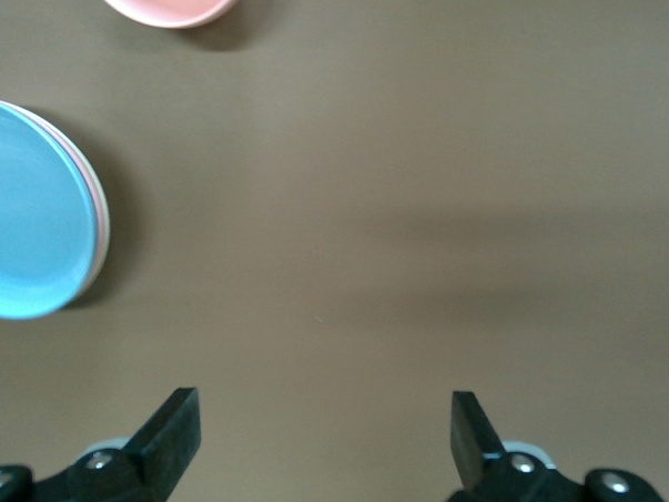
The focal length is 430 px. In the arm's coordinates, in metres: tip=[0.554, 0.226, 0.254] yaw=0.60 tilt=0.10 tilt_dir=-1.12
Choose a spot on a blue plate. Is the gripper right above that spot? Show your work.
Blue plate: at (48, 212)
Where the gripper would land: (347, 249)
Offset right in the picture ≈ -0.270 m
Offset up in the picture ≈ 0.042 m
Picture right, in the arm's axes = (cos(yaw), sin(yaw)) = (cos(0.60), sin(0.60)) = (0.825, 0.565)
Picture up, in the arm's axes = (-sin(yaw), cos(yaw)) = (-0.565, 0.825)
Move = offset right * picture right + offset up * picture up = -0.270 * (0.825, 0.565) + 0.042 * (-0.565, 0.825) = (-0.246, -0.118) m
Goal = tip + move = (0.554, 0.226) + (-0.246, -0.118) = (0.308, 0.108) m
Length of the move = sqrt((-0.246)^2 + (-0.118)^2) = 0.273 m
Lined up (within 0.02 m)? 0.273 >= 0.02, so no
